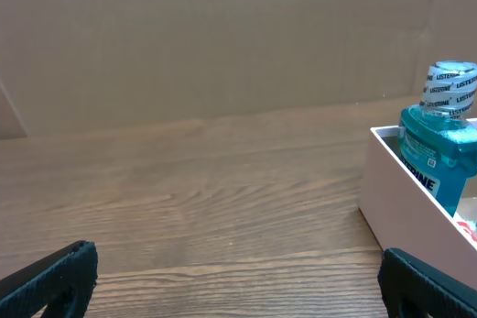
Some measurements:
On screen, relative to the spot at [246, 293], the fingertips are higher.
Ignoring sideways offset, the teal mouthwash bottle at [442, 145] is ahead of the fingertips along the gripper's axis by 123mm.
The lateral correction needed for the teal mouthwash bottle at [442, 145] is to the right.
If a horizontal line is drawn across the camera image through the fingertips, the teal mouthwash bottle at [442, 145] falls above it.
